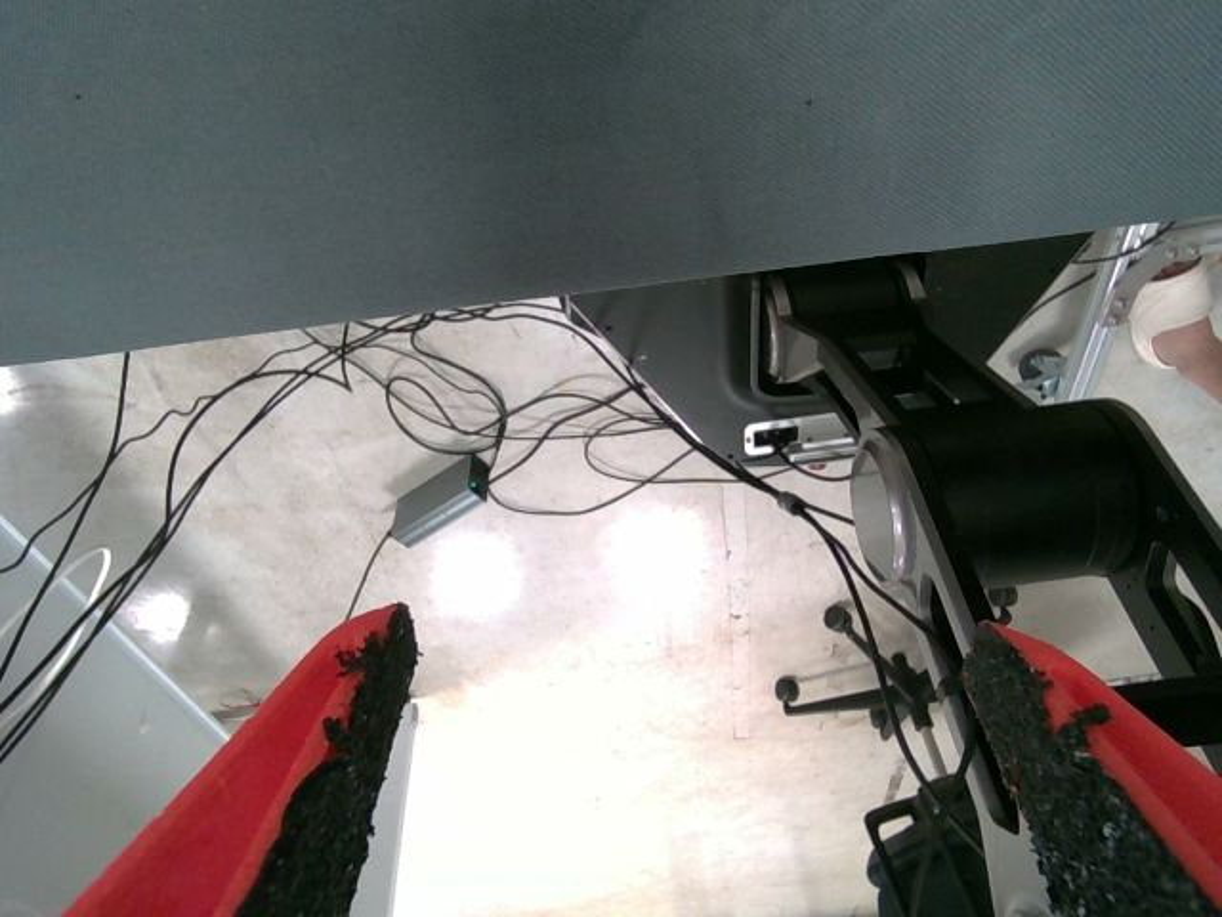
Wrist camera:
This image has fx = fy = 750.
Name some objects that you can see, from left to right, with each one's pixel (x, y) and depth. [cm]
gray fabric panel: [170, 170], 16.3 cm
gray power adapter: [457, 490], 130.4 cm
metal frame stand: [1125, 258], 107.7 cm

